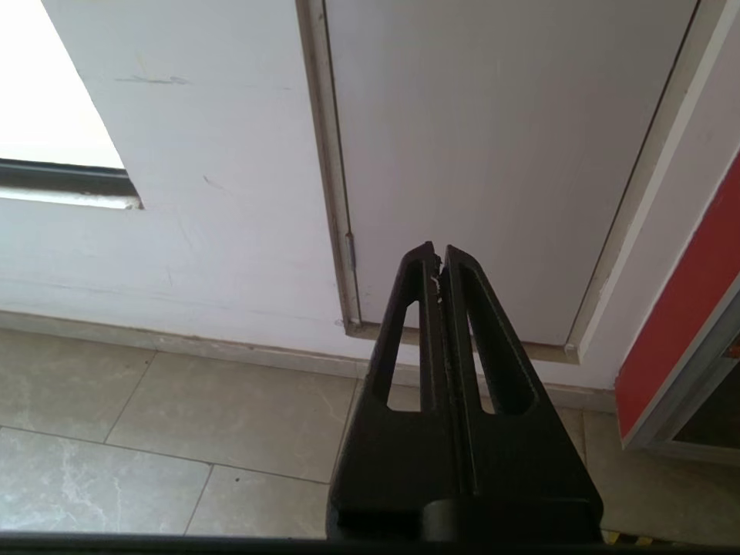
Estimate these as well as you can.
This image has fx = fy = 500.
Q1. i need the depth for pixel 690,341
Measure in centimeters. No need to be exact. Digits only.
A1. 77

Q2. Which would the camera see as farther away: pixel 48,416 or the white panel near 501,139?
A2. pixel 48,416

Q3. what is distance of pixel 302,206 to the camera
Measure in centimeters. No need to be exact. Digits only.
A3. 95

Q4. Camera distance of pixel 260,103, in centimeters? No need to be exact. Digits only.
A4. 81

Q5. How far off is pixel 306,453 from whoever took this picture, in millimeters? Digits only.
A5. 1209

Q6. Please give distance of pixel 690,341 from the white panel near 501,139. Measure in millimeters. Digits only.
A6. 446

